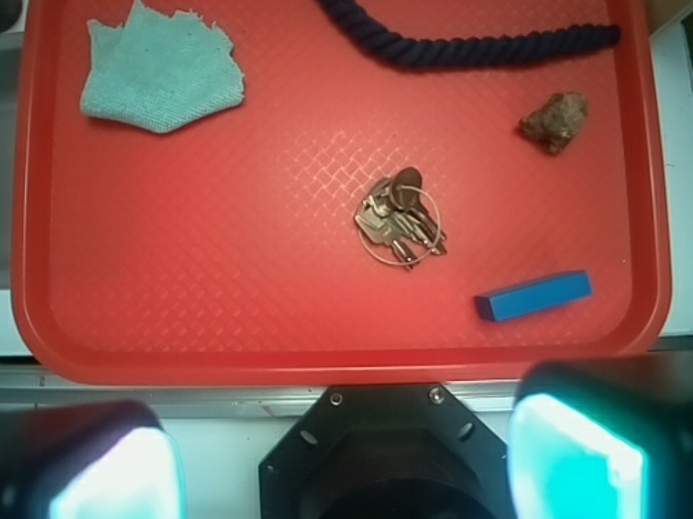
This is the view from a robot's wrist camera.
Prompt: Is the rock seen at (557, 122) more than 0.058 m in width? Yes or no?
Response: No.

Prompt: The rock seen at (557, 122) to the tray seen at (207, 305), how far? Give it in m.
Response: Approx. 0.243 m.

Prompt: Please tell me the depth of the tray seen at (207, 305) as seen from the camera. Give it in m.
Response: Approx. 0.286 m.

